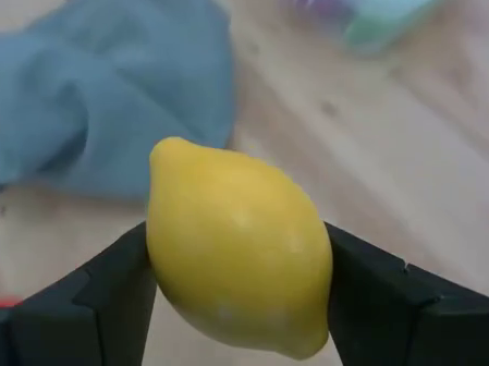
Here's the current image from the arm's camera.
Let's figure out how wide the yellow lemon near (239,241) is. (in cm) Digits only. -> 4.3
